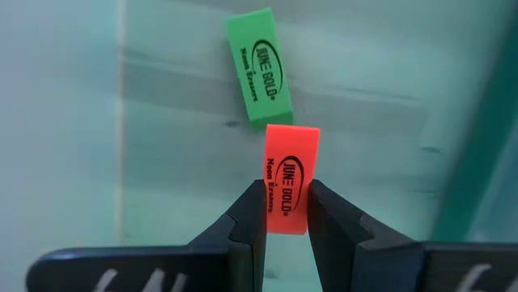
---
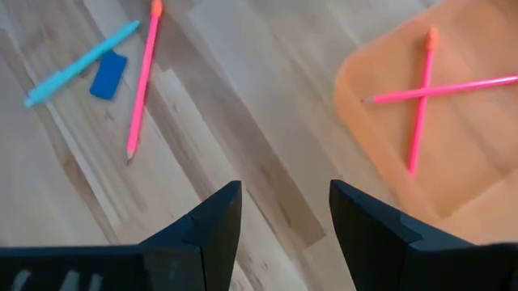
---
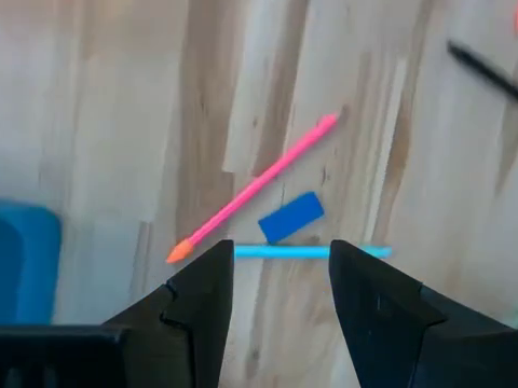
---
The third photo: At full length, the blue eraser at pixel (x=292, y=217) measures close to 52 millimetres.
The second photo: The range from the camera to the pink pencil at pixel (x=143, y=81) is 272 millimetres.
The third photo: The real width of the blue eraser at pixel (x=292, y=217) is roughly 25 millimetres.
